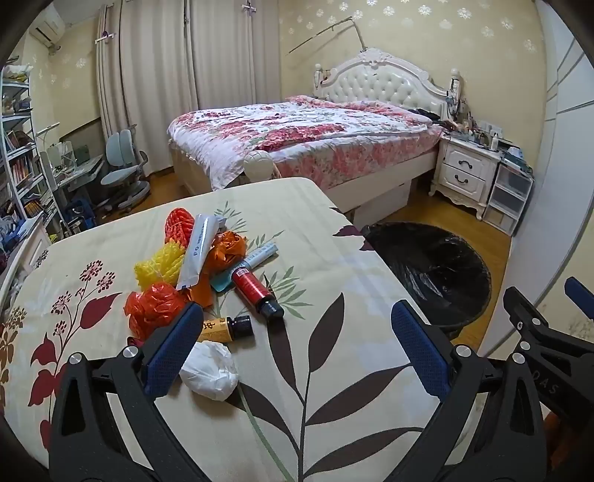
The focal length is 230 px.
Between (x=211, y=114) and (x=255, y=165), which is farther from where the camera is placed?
(x=211, y=114)

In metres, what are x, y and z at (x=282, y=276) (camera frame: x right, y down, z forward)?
(-0.018, 0.042, 0.260)

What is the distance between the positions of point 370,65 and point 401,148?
5.169 feet

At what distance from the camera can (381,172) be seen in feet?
3.707

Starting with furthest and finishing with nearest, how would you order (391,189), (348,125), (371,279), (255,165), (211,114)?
(211,114) > (391,189) > (348,125) > (255,165) > (371,279)

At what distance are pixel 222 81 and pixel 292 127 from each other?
2301 mm

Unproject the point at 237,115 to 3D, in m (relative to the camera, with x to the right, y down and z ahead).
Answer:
(-0.487, -1.010, 1.620)

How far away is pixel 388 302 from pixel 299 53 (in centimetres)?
359.2

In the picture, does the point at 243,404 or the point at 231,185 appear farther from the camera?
the point at 231,185

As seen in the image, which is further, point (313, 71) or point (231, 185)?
point (313, 71)

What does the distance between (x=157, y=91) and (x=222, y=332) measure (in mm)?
2936

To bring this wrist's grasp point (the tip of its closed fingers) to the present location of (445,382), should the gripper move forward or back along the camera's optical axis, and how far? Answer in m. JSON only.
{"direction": "back", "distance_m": 0.075}

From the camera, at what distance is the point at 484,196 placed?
4.363 ft

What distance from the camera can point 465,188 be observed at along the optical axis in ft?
4.692

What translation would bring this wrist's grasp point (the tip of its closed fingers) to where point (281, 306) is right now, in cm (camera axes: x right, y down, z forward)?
(-1.6, 3.3, 9.5)

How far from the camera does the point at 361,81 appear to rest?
2.059m

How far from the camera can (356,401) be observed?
5.74 inches

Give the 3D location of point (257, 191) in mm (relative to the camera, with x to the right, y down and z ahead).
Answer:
(-78, -95, 438)

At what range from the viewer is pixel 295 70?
274.9 centimetres

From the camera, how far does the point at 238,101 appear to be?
259.5 cm

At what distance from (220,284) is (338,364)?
0.493 feet

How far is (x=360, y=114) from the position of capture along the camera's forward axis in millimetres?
1471

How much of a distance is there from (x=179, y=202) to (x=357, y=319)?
1.315ft

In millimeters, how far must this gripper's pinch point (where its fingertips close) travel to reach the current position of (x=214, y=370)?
90

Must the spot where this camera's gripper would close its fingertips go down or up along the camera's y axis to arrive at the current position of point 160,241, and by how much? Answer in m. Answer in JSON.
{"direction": "up", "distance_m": 0.031}

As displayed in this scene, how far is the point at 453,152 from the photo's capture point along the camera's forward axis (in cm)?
139.4

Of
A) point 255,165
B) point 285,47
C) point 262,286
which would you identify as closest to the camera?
point 262,286
